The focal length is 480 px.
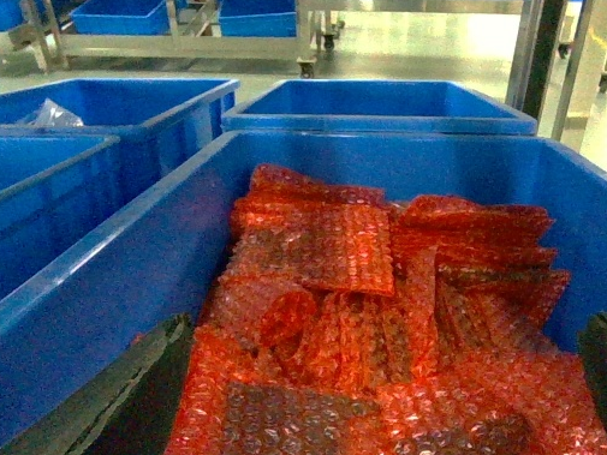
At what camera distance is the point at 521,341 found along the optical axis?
1.124ft

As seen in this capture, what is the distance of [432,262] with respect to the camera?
0.395 meters

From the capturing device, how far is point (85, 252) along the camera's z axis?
25.2 centimetres

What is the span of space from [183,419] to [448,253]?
26.3 centimetres

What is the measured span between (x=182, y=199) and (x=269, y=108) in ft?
1.501

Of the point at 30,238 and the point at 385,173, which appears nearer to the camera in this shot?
the point at 30,238

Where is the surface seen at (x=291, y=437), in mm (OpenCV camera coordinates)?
(-5, 98, 227)

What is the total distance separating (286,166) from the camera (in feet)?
1.742

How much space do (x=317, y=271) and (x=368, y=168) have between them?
0.609ft

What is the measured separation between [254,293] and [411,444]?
156 millimetres

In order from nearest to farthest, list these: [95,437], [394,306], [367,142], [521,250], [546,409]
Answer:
1. [95,437]
2. [546,409]
3. [394,306]
4. [521,250]
5. [367,142]

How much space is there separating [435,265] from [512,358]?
0.140 meters

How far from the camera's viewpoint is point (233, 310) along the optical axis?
33.6cm

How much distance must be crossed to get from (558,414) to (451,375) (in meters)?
0.055

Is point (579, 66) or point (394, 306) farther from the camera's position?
point (579, 66)

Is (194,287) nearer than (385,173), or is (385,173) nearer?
(194,287)

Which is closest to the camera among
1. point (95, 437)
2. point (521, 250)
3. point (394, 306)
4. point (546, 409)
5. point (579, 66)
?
point (95, 437)

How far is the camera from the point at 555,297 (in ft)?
1.284

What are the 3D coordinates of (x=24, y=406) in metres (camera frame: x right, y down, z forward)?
(-0.113, 0.073, 0.206)

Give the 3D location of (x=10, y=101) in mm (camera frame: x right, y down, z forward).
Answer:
(-483, -210, 828)

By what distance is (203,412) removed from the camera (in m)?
0.238

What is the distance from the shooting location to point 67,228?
0.443 m

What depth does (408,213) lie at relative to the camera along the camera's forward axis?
1.434 ft
